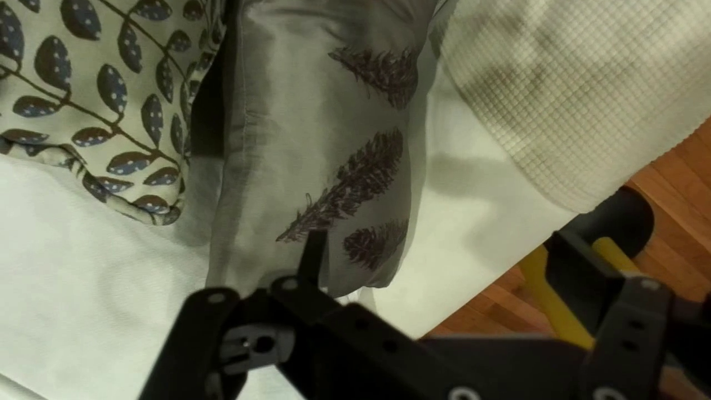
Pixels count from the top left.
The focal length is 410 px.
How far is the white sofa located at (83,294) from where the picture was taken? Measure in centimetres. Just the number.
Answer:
25.3
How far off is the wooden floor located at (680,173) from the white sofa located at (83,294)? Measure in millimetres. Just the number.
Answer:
1510
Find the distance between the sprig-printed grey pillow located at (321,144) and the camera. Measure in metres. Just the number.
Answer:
0.254
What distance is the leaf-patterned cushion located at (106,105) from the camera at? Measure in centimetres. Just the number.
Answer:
18.5
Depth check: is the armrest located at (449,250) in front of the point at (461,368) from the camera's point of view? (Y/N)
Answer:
N
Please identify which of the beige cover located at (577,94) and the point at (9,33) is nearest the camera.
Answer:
point at (9,33)
